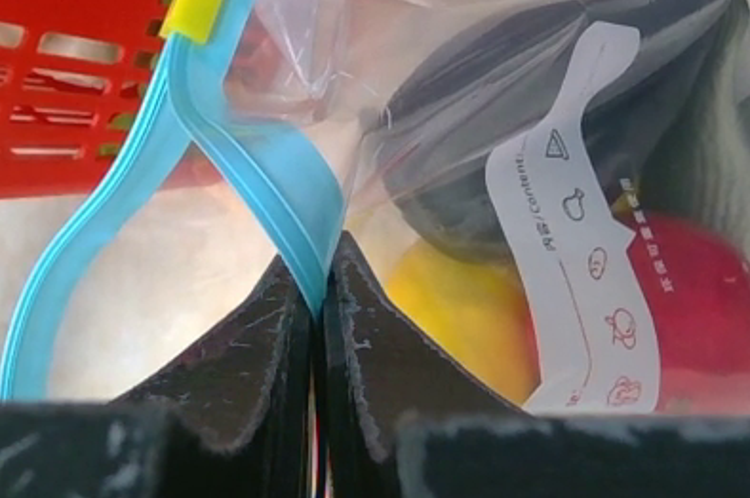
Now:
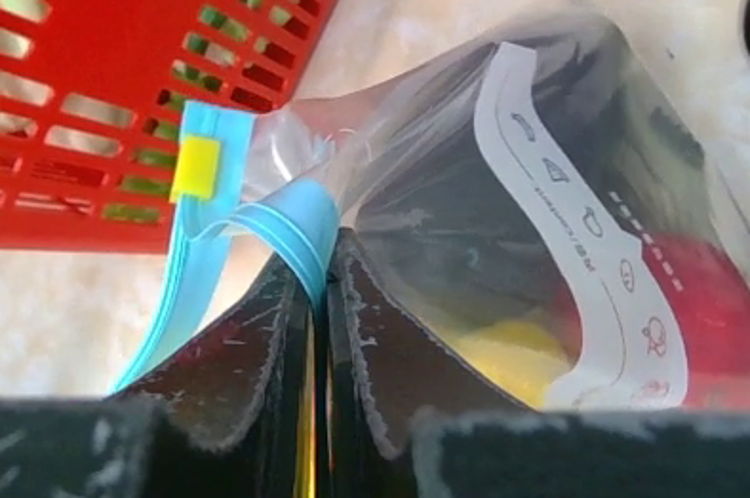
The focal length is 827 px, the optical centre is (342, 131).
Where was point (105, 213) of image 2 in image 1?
[102, 154]
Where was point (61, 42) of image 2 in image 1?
out of view
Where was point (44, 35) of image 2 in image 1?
out of view
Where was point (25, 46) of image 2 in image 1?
out of view
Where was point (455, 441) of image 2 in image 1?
on the gripper
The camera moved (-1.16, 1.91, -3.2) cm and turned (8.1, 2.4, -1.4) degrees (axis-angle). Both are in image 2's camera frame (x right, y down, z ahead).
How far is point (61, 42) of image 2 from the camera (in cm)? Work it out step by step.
In image 1: out of view, so can't triangulate
Estimated depth ≈ 32.7 cm
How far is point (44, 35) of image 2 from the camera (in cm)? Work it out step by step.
In image 1: out of view, so can't triangulate
Estimated depth ≈ 31.8 cm
